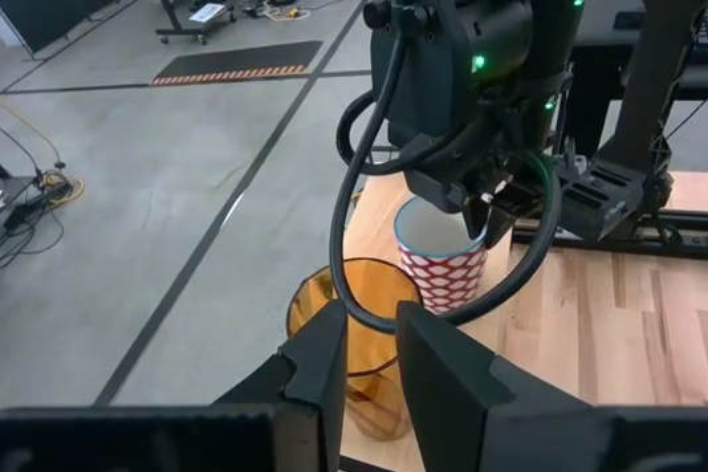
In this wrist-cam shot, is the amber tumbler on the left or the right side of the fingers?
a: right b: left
a
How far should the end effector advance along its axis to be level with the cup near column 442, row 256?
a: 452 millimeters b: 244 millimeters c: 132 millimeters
b
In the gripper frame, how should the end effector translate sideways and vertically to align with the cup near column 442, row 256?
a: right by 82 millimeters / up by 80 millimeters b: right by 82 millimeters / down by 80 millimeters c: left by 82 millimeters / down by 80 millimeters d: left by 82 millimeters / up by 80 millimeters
b
